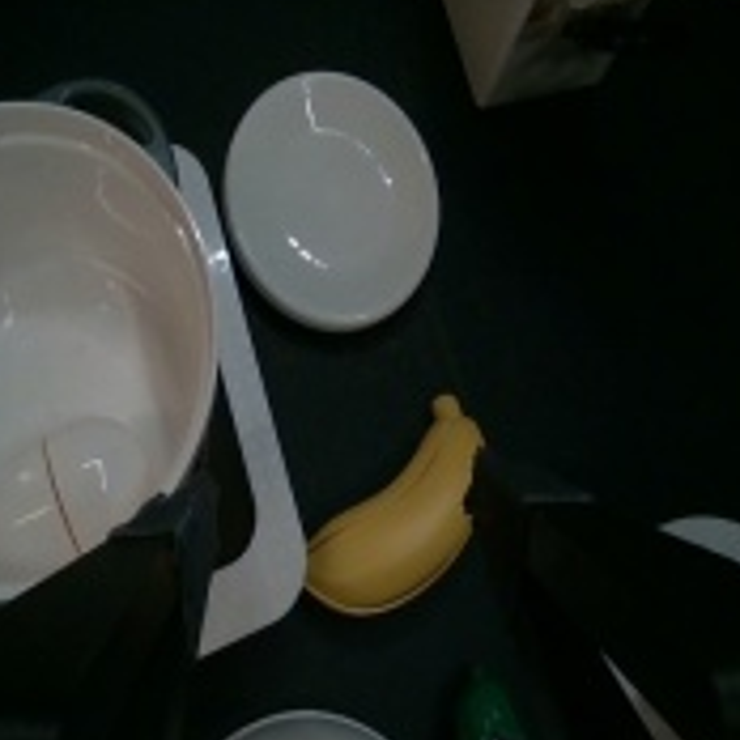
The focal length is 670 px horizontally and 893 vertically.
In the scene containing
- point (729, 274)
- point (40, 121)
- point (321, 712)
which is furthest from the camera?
point (729, 274)

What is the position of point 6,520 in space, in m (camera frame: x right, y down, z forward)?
(-0.119, 0.037, 0.206)

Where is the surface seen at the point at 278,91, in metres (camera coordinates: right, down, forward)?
(-0.046, -0.105, 0.338)

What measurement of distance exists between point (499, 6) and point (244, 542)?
0.787ft

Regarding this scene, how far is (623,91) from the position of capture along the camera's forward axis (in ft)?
1.359

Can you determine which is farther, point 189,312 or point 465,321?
point 465,321

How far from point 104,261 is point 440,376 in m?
0.162

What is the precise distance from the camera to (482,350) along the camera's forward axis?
33.7cm

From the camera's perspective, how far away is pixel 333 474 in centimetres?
29.9

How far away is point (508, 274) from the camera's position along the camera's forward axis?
13.97 inches

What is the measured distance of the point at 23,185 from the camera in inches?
8.47

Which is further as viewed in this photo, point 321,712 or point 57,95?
point 321,712

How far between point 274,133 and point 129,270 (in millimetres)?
121

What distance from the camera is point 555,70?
1.235 feet

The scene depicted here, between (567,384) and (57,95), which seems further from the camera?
(567,384)

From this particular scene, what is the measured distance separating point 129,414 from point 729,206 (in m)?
0.350

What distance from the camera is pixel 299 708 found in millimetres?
265

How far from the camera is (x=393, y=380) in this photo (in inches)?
12.60

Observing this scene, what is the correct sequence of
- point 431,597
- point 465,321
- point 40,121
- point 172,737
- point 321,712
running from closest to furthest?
point 172,737 → point 40,121 → point 321,712 → point 431,597 → point 465,321

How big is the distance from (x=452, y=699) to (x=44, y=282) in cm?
20.6

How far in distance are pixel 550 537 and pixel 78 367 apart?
0.187m

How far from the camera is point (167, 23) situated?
0.348m

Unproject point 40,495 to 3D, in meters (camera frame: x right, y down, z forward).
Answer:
(-0.109, 0.031, 0.211)
